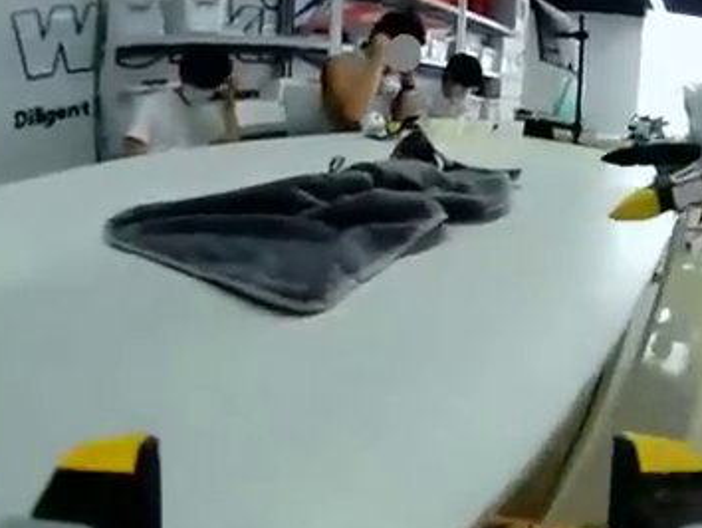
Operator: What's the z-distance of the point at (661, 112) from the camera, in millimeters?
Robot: roughly 4394 millimeters
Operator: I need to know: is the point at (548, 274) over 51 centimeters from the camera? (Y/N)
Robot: N
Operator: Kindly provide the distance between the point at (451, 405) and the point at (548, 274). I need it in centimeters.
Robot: roughly 23.7 centimeters
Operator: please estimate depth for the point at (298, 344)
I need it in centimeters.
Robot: roughly 29.1 centimeters
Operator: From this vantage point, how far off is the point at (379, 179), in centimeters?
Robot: roughly 57.9 centimeters
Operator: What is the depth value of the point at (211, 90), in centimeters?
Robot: roughly 182.7 centimeters
